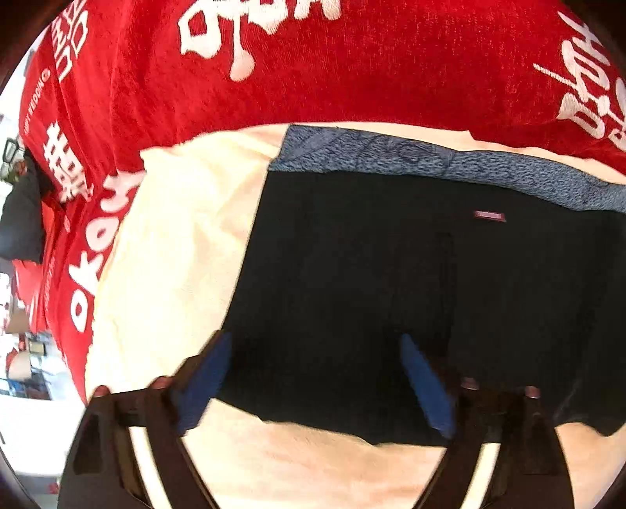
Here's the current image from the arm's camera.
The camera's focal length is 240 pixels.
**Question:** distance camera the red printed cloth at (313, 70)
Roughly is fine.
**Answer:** About 0.13 metres.

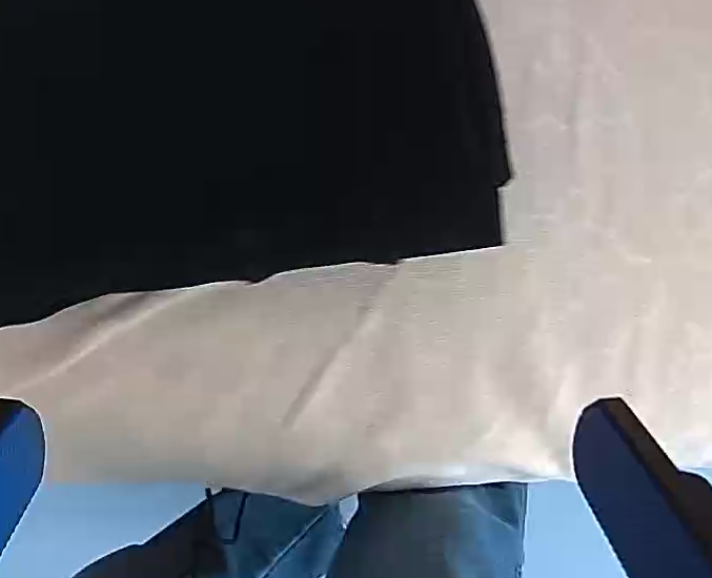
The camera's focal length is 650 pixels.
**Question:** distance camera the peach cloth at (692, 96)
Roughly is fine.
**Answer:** About 0.31 metres.

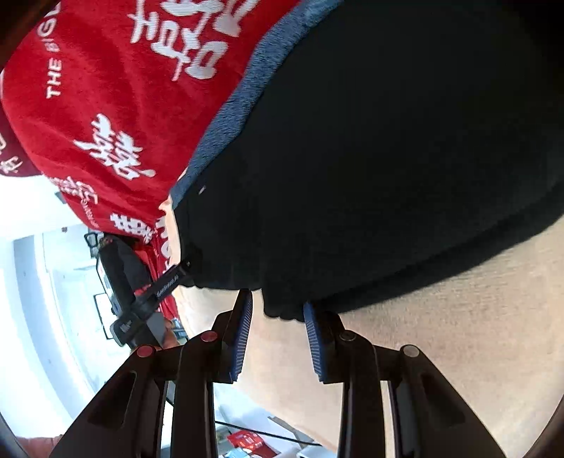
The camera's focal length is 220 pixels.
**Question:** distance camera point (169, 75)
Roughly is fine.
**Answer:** About 0.18 metres.

